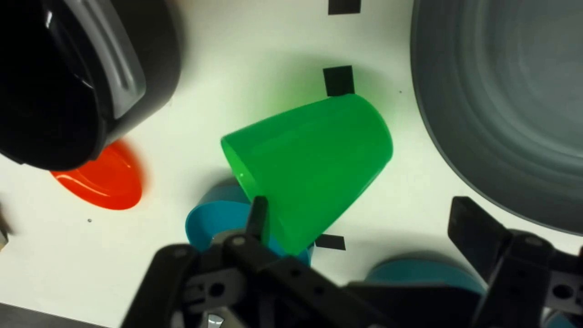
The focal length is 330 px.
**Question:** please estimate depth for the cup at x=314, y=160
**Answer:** ~16.3 centimeters

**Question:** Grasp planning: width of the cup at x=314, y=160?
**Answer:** ~6.3 centimeters

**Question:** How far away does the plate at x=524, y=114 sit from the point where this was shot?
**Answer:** ~19.3 centimeters

